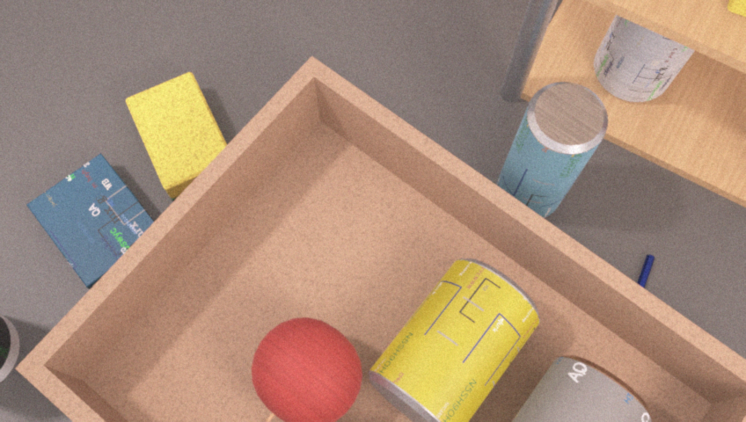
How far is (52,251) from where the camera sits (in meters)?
0.59

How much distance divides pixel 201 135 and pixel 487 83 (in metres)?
0.25

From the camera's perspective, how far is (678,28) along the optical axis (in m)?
0.48

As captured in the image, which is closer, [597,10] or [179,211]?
[179,211]

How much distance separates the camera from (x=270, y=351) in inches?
19.50

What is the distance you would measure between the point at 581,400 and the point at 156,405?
0.30 metres

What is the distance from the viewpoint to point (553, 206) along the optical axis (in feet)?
1.90

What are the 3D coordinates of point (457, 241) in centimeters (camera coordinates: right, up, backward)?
(6.7, -2.4, -59.4)

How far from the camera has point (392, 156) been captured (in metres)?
0.59

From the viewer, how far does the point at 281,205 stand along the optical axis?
0.60 meters

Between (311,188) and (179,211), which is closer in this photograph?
(179,211)

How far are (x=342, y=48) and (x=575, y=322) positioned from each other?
0.997ft

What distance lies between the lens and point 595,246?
59.6 cm

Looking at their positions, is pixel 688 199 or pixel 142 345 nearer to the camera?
pixel 142 345

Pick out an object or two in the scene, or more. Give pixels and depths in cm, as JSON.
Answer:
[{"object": "can", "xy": [456, 345], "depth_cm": 49.1}]

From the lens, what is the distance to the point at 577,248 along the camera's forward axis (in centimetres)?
51.7

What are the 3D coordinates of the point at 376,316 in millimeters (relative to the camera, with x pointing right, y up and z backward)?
(2, -81, -573)

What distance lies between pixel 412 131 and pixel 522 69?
0.370 feet
